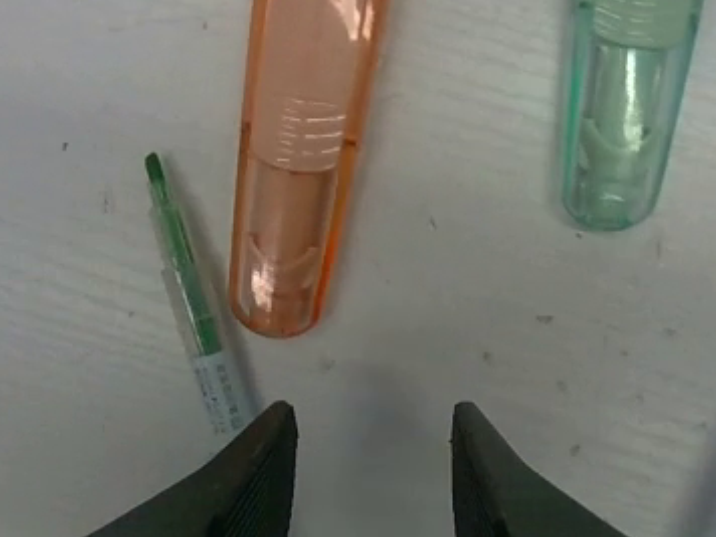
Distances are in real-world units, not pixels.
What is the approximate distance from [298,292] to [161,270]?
0.034 m

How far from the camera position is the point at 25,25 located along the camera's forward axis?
0.586 feet

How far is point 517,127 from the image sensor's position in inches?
6.70

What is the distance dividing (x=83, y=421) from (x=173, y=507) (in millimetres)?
102

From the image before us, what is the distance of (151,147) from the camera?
0.585 feet

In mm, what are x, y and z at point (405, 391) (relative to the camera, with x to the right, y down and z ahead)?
(11, 28, 178)

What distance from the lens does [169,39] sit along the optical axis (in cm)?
17.6

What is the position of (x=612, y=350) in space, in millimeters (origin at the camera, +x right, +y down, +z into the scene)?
(57, 19, 173)

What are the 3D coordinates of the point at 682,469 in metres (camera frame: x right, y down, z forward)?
(0.075, 0.047, 0.174)

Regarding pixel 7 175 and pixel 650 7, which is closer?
pixel 650 7

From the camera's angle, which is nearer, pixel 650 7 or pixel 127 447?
pixel 650 7

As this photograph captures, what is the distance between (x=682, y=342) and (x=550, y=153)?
5.2 cm

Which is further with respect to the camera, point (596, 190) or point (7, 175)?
point (7, 175)

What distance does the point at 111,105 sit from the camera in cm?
17.8

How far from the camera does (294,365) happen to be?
180 mm

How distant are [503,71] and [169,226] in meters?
0.080

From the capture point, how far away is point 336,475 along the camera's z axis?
7.16 inches

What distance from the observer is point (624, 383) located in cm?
17.3

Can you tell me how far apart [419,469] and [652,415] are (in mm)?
55

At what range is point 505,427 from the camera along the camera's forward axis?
0.177 metres

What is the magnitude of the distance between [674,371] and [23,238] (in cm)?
15.1
